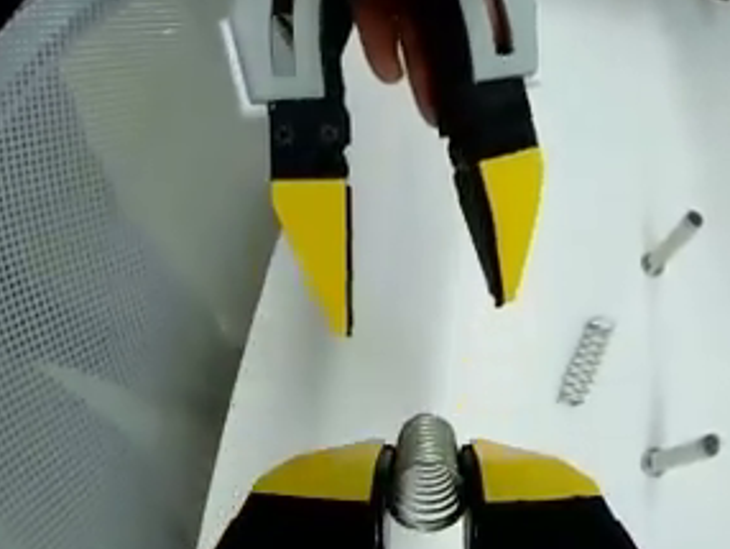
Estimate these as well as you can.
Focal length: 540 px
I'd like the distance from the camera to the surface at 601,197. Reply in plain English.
32.8 cm.
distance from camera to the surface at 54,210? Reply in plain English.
Close to 22.5 cm.
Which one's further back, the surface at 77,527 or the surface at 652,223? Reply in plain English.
My answer is the surface at 652,223.
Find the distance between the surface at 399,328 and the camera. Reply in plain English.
Maybe 29.1 cm.
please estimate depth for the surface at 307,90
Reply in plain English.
The depth is 14.1 cm.
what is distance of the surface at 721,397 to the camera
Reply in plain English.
Maybe 26.6 cm.
